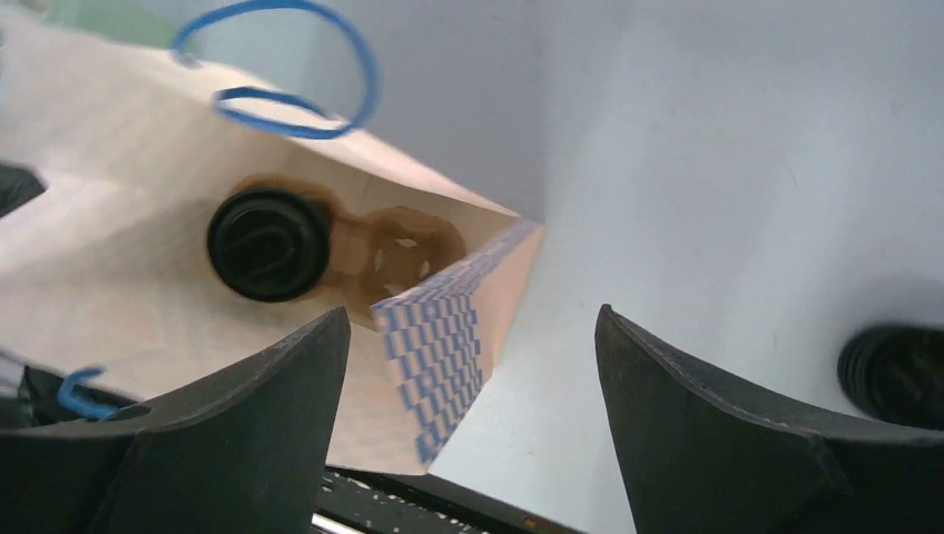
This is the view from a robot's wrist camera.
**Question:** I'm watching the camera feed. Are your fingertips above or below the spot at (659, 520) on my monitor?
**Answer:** above

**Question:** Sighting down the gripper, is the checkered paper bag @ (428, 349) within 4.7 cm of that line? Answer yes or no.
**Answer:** no

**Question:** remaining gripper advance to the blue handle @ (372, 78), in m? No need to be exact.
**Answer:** 0.39 m

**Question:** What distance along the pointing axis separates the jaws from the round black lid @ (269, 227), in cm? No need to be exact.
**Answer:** 16 cm

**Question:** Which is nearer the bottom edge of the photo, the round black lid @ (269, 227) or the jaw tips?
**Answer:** the jaw tips

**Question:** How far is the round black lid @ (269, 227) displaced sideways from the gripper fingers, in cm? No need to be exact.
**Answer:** 15 cm left

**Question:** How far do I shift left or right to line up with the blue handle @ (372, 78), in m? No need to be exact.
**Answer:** 0.11 m left

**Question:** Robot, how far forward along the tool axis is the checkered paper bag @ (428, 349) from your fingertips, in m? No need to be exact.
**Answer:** 0.03 m

